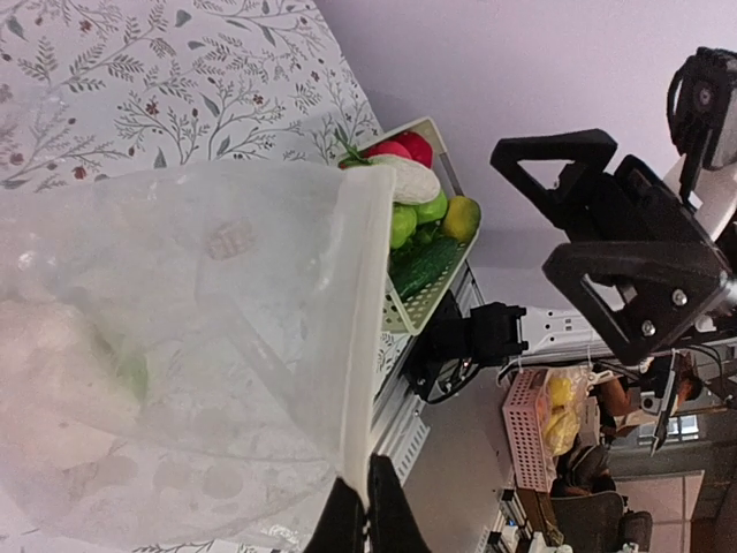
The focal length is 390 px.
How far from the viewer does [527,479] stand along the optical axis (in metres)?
0.804

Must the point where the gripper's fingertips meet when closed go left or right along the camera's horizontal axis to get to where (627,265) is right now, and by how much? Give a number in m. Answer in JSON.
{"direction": "right", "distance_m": 0.100}

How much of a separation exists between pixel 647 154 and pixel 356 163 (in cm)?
47.4

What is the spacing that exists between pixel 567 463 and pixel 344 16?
241.9 cm

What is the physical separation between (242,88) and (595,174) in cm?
37.0

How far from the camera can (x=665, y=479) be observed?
2.631 meters

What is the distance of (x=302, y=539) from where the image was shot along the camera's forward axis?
0.309 m

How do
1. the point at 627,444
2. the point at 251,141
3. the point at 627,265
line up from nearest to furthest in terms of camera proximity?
the point at 627,265 < the point at 251,141 < the point at 627,444

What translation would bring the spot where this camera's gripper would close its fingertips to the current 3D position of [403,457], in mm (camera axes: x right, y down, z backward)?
(53, 205, -404)

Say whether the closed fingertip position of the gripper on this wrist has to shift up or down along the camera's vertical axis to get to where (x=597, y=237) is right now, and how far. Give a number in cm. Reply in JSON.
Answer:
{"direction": "up", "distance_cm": 7.1}

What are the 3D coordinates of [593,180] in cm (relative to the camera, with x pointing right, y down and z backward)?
(13.8, -5.5, -20.5)

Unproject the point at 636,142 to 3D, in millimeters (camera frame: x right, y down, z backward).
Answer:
(424, -202, -491)

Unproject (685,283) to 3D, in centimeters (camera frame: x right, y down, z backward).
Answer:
(13.0, 0.5, -12.2)

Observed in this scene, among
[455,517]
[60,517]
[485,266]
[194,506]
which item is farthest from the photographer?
[485,266]

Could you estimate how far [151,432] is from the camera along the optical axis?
0.910ft

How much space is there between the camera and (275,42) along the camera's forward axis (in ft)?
1.480

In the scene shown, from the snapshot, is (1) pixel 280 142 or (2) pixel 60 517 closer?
(2) pixel 60 517

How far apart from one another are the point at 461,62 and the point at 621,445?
424.6 centimetres

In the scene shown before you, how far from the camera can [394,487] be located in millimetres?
76

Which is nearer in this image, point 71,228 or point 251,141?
point 71,228

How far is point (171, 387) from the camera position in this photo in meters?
0.299

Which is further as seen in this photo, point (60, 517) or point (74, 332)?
point (74, 332)

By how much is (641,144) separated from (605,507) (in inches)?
64.53

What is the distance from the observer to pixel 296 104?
462mm

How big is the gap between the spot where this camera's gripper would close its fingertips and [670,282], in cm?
13.5

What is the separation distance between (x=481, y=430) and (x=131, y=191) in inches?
27.74

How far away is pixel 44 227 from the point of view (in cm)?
23.2
